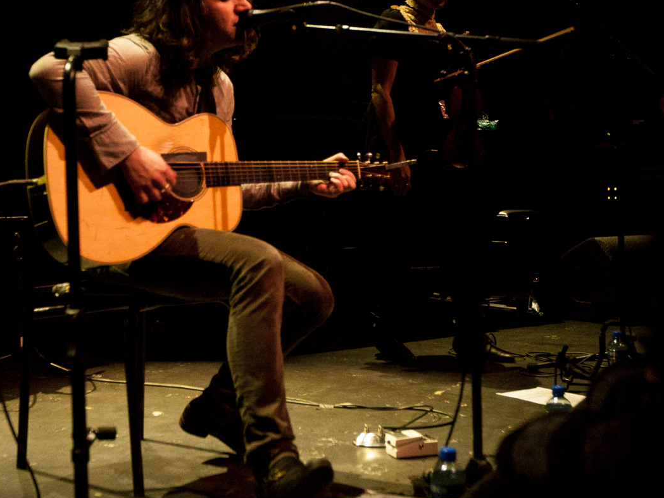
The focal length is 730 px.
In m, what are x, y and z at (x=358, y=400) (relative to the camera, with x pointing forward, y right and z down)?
(3.27, 0.12, 0.67)

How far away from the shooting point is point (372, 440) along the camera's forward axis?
2.60 metres

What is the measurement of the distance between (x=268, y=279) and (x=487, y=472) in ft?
2.66

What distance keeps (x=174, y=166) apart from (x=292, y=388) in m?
1.58

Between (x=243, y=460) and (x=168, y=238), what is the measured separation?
2.72ft

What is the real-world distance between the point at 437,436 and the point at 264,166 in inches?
46.2

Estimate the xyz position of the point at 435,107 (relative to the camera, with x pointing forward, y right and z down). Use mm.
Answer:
(3883, 556, -763)

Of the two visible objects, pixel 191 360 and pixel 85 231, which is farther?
pixel 191 360

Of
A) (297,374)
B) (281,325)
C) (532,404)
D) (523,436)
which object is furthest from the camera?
(297,374)

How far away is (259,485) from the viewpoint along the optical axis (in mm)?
1946

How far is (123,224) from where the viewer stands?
215cm

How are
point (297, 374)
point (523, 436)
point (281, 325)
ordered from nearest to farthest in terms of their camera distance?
1. point (523, 436)
2. point (281, 325)
3. point (297, 374)

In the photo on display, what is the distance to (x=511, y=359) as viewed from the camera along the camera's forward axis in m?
4.15

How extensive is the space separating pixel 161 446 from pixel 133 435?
495 millimetres

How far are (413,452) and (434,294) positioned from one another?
11.2 ft

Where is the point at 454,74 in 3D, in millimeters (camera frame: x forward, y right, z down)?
(2576, 437, -623)

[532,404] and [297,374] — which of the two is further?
[297,374]

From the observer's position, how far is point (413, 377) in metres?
3.73

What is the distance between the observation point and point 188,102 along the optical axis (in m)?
2.44

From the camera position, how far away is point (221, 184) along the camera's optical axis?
2378 mm

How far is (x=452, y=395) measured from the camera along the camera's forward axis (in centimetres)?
335

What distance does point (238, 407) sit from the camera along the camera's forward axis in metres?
2.05

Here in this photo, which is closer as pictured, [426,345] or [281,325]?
[281,325]
